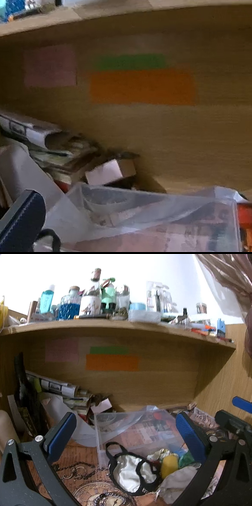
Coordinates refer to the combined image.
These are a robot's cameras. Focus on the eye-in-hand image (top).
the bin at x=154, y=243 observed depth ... 15 in.
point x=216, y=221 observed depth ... 16 in.
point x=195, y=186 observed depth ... 19 in.
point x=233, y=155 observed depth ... 17 in.
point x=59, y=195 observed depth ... 18 in.
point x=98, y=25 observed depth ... 13 in.
